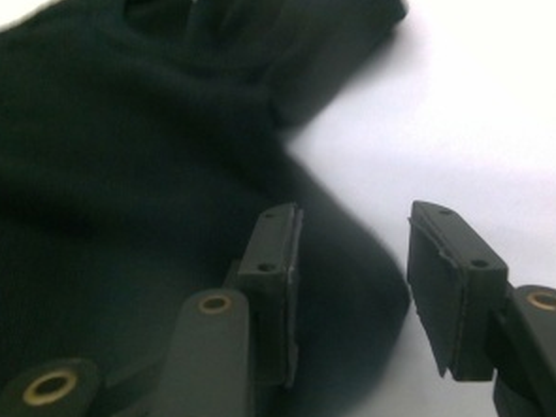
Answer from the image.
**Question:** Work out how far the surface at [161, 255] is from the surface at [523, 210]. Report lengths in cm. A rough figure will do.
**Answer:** 12 centimeters.

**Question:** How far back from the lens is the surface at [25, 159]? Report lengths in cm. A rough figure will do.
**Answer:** 18 centimeters.

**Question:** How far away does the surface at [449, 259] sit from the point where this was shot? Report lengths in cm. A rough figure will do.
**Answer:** 7 centimeters.

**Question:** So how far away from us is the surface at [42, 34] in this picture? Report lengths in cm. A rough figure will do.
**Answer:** 23 centimeters.

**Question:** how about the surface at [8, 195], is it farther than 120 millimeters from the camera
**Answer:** Yep.

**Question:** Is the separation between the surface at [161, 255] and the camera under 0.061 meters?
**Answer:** Nope.

